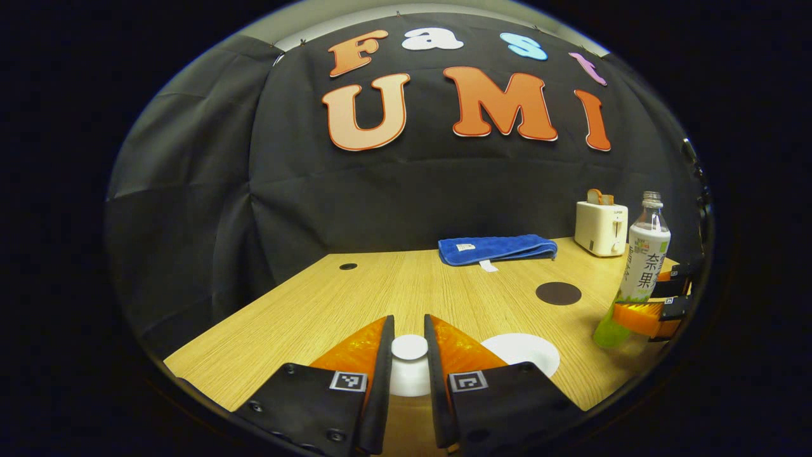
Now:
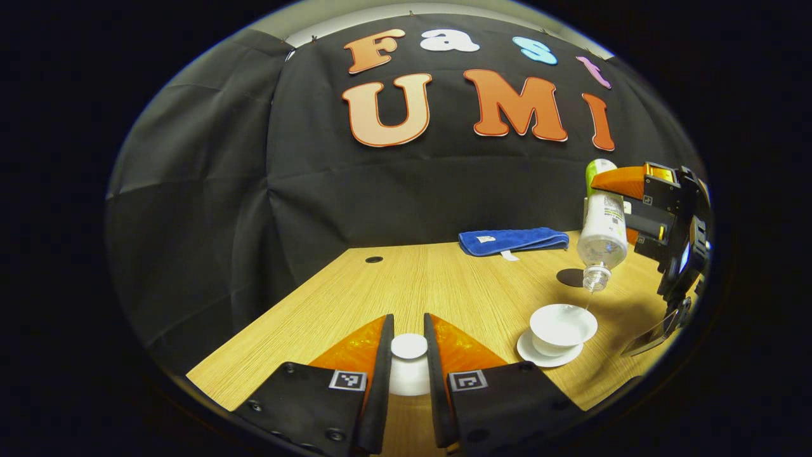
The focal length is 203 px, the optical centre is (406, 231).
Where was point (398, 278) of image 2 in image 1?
[364, 287]
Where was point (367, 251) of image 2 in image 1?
[344, 257]
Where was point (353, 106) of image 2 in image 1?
[332, 110]
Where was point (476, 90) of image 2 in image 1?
[456, 88]
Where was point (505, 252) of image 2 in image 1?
[484, 262]
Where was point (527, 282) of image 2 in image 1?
[500, 296]
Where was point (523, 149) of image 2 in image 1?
[507, 150]
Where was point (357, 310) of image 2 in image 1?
[313, 318]
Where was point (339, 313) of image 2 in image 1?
[296, 320]
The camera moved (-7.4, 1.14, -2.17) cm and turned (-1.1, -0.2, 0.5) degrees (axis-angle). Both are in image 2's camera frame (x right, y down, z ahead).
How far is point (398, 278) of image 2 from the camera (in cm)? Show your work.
In image 1: (364, 287)
Lens distortion: too large to triangulate
Depth by eye ≈ 46.6 cm
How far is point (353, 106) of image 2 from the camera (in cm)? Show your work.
In image 1: (332, 110)
Lens distortion: too large to triangulate
Depth by eye ≈ 56.9 cm
